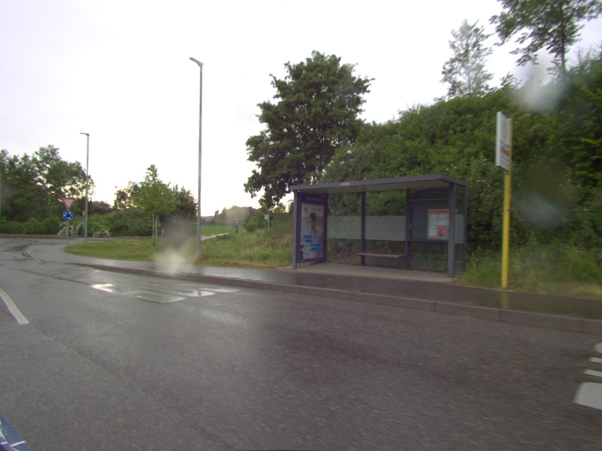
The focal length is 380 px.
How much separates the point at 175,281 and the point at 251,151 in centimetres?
1298

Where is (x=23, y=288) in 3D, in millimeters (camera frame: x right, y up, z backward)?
(-6920, -1527, -9068)

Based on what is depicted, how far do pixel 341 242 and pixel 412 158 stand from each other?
3.73 meters

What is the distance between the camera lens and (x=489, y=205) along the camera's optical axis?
32.5 feet

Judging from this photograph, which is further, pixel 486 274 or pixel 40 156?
pixel 40 156

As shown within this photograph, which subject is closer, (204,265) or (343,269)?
(343,269)

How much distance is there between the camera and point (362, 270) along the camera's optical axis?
10411mm

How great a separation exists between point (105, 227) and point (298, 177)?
3949cm

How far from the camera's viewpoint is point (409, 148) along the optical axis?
13661 mm

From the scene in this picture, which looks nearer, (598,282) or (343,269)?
(598,282)

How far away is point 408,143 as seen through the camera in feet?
42.2

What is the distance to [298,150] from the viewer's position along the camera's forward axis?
66.3 feet

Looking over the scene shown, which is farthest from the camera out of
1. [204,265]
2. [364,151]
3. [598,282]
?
[364,151]

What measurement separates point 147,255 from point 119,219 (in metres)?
38.0

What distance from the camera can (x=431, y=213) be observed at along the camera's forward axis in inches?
410

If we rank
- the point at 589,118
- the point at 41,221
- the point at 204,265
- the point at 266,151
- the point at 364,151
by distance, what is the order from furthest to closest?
the point at 41,221
the point at 266,151
the point at 364,151
the point at 204,265
the point at 589,118

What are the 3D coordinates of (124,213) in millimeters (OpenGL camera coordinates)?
(-26028, 1684, -54219)

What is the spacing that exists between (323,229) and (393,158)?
373 cm

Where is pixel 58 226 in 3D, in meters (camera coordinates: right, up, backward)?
(-30.97, -0.16, -46.68)

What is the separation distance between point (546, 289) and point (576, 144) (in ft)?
14.9

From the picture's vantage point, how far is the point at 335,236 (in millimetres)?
13391

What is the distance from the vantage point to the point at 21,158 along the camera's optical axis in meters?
50.7

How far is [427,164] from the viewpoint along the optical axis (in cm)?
1269
